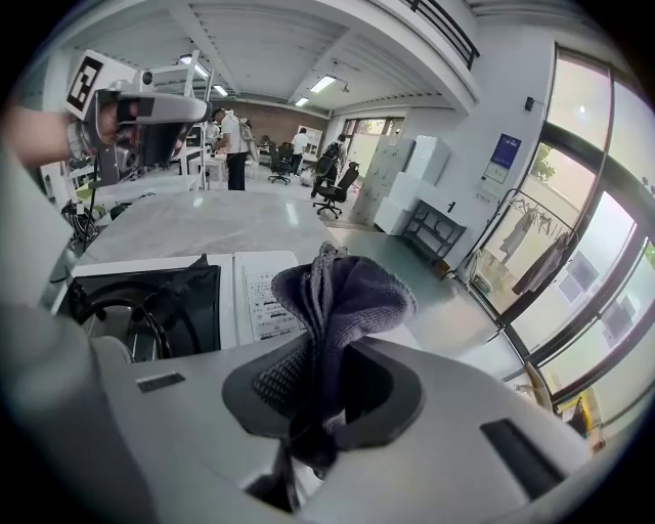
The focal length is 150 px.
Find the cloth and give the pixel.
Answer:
(333, 298)

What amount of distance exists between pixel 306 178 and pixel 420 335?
456.8 centimetres

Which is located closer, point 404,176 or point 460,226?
point 460,226

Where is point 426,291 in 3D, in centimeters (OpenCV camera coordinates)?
(112.3, 38.3, 158.9)

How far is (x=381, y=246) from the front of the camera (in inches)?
83.59

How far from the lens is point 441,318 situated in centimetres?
130.8

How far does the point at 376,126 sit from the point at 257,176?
3.638 metres

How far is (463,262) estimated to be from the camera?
1.680 metres

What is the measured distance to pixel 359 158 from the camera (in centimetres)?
385.4

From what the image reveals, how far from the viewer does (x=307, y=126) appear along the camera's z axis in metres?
4.706

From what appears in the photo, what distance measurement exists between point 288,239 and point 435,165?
2.575 meters

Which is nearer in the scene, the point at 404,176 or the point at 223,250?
the point at 223,250

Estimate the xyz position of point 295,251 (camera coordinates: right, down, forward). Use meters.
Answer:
(-0.073, -0.015, 0.337)

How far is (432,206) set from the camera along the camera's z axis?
186.6 cm

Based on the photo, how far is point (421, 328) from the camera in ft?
3.877

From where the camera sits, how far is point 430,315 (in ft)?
4.321

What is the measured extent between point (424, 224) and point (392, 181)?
2.916 ft

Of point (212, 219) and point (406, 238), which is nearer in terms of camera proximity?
point (212, 219)
